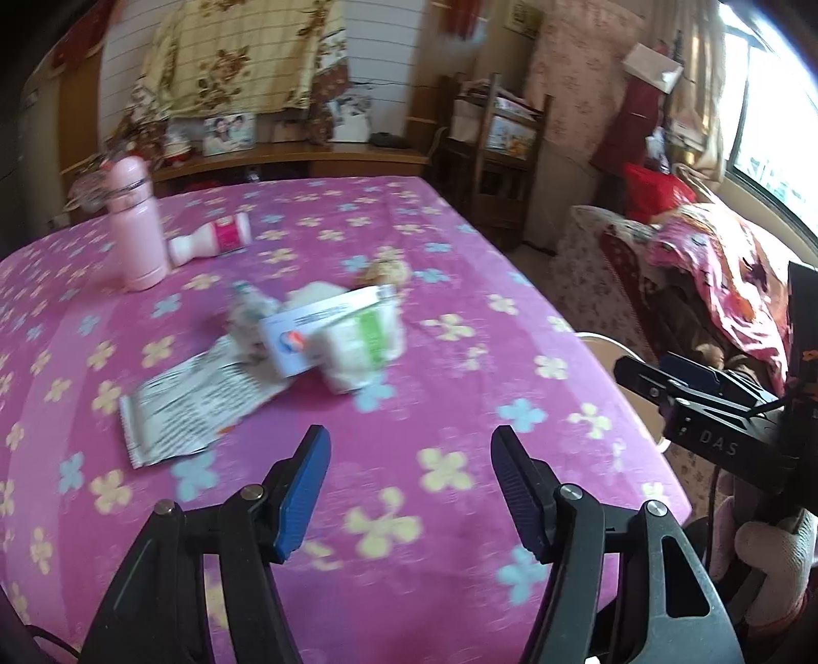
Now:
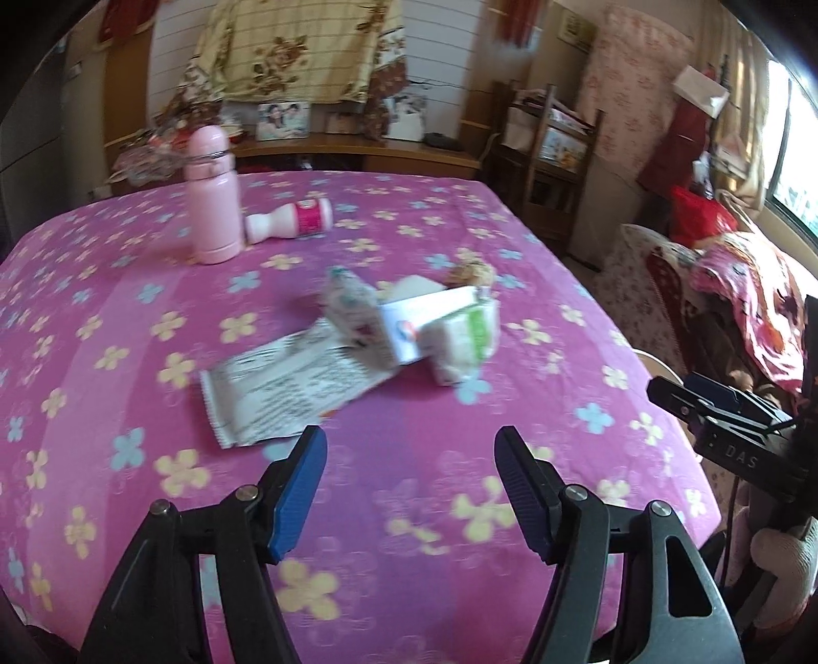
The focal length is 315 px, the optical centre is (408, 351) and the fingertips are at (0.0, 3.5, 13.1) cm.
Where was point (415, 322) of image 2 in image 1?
[304, 331]
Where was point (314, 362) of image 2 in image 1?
[208, 381]
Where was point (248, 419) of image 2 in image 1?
[153, 440]
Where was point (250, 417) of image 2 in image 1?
[154, 437]
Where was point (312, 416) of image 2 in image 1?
[209, 433]
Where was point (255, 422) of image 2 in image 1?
[158, 442]
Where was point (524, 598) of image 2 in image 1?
[431, 617]
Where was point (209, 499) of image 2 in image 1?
[132, 514]
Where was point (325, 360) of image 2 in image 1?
[218, 378]
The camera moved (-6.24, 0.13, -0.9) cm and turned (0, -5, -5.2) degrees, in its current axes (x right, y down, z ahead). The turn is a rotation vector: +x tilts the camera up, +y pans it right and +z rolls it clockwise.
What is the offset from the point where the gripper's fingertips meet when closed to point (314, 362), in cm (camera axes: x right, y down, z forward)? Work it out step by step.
Same point in image 1: (208, 381)
Lens distortion: too large to triangulate
Depth ≈ 21.4 cm
Right of the camera = (x - centre x) · depth / focal length = (314 - 408) · 21.4 / 315 = -6.4 cm
Down from the camera = (y - centre y) · depth / focal length = (362 - 351) · 21.4 / 315 = 0.7 cm
Offset = (right, down, depth) - fingertips = (-6.4, 0.7, 21.4) - (0.0, 3.5, 13.1) = (-6.4, -2.8, 8.3) cm
Between the fingers? no
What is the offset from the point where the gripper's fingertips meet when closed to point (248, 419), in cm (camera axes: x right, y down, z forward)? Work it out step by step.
Same point in image 1: (153, 440)
Lens distortion: too large to triangulate
Depth ≈ 18.0 cm
Right of the camera ≈ -10.2 cm
Down from the camera ≈ 4.4 cm
Offset = (right, down, depth) - fingertips = (-10.2, 4.4, 18.0) - (0.0, 3.5, 13.1) = (-10.2, 0.9, 4.9) cm
Between the fingers? no
